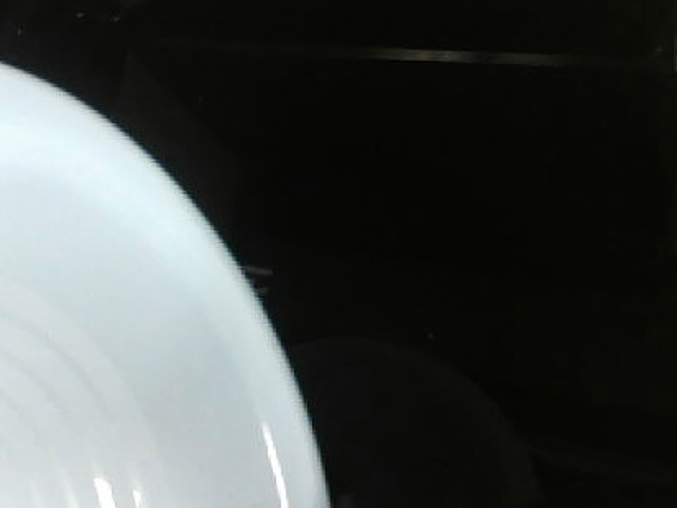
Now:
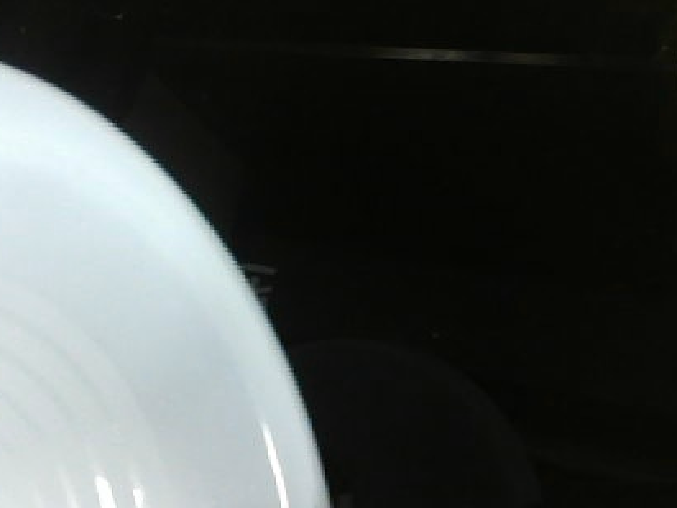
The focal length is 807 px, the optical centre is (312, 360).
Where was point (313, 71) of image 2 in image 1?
[309, 72]
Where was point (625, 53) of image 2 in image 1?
[620, 54]
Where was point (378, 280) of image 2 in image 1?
[375, 281]
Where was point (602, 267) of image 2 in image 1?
[598, 267]
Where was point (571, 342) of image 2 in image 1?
[566, 343]
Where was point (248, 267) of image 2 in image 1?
[248, 267]
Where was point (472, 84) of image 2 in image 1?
[468, 85]
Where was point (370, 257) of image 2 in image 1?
[367, 258]
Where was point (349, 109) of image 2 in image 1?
[345, 110]
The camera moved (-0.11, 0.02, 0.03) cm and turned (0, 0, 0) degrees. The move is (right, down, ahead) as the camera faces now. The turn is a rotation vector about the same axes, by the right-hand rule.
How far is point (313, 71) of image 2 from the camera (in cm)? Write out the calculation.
In image 1: (309, 72)
Lens distortion: small
Without the rotation = (309, 72) rotated by (0, 0, 0) degrees = (309, 72)
Disparity in x = 309 - 313 = -4 px, too small to triangulate
Depth by eye ≈ 26.7 cm
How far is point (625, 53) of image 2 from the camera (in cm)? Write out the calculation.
In image 1: (620, 54)
Lens distortion: small
Without the rotation = (620, 54) rotated by (0, 0, 0) degrees = (620, 54)
Disparity in x = 620 - 625 = -5 px, too small to triangulate
Depth by eye ≈ 23.0 cm
